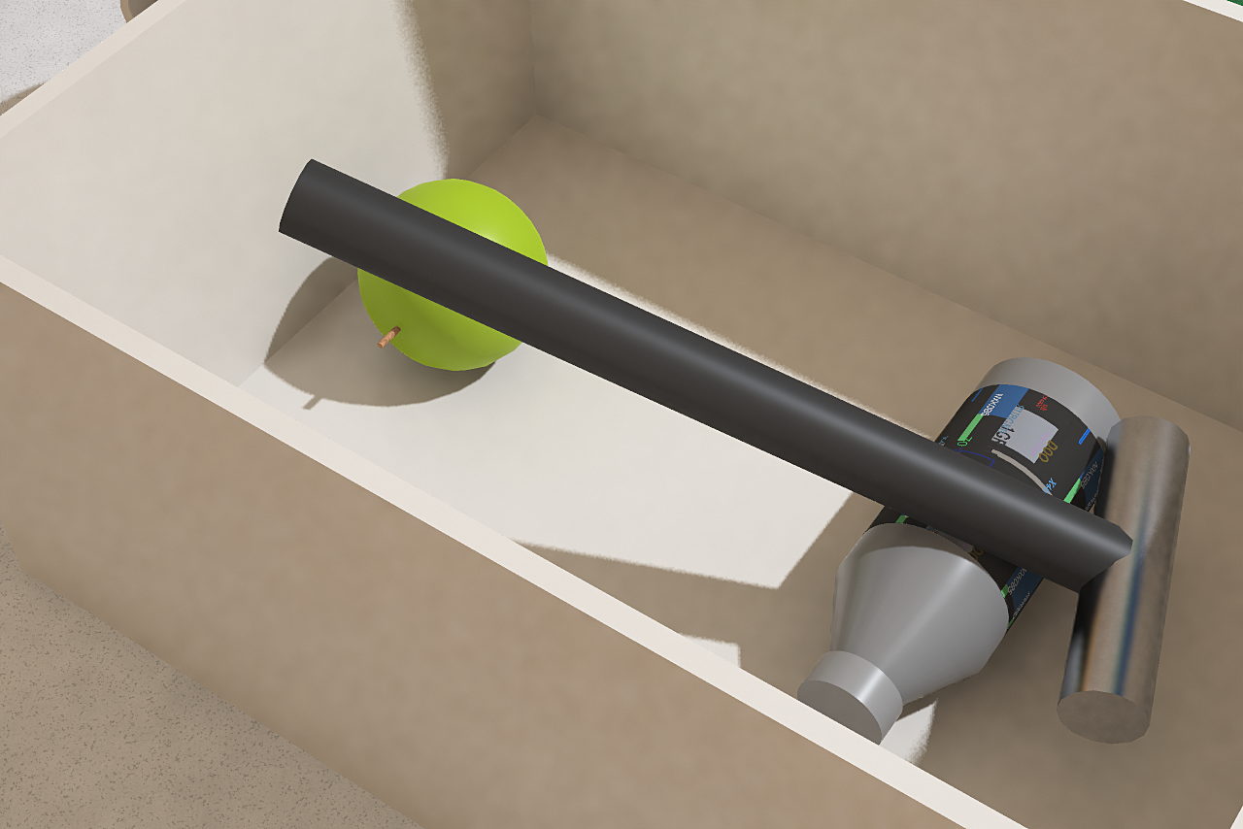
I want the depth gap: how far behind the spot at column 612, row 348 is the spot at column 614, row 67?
192 mm
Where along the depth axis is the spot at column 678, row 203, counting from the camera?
789 mm
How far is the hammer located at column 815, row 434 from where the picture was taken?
590 mm
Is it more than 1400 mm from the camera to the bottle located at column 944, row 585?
No
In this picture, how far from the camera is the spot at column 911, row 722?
627 mm
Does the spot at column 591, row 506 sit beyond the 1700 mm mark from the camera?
No
